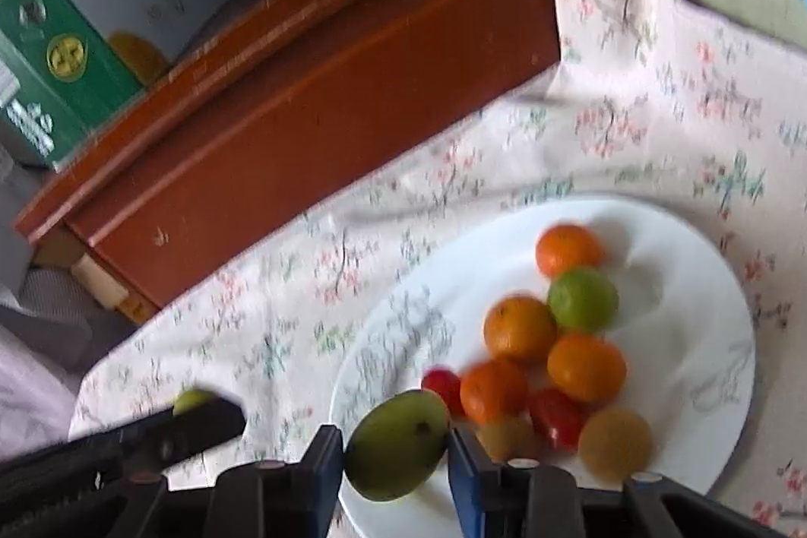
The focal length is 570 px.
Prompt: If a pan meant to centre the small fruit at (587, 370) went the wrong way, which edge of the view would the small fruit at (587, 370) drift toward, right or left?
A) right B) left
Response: A)

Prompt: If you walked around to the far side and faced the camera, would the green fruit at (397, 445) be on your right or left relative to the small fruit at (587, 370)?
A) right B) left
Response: A)

